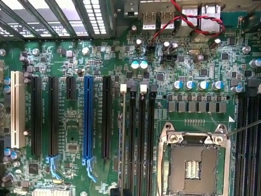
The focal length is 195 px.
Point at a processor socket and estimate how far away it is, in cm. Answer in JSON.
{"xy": [193, 168], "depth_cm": 21.3}
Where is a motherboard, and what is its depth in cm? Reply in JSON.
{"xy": [71, 64], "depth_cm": 22.2}
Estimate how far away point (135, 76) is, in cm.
21.6
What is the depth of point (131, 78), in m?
0.216
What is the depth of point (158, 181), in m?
0.217
